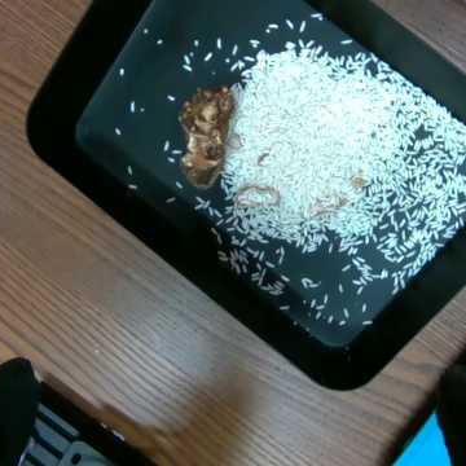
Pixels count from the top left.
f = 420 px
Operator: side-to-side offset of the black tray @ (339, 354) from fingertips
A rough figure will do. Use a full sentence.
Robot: The left/right displacement of the black tray relative to the tool tip is 0.07 m to the right.
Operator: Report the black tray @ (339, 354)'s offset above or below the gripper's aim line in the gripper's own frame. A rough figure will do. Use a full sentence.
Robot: The up/down move of the end effector in its own frame that lines it up with the black tray @ (339, 354) is 0.13 m down.
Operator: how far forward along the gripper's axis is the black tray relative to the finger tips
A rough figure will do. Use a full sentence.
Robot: Along the gripper's pointing direction, the black tray lies ahead of the fingertips by 0.15 m.
